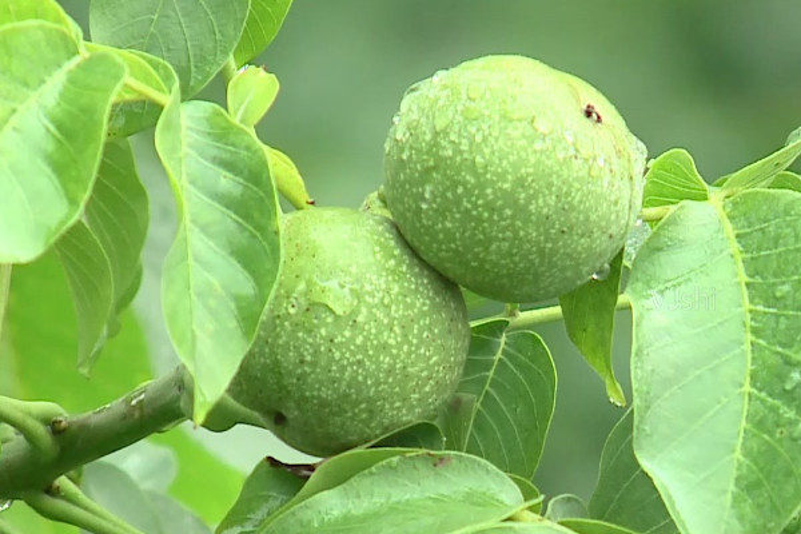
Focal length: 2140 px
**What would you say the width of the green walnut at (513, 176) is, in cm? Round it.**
approx. 5 cm

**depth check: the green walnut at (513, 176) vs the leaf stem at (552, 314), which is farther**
the leaf stem

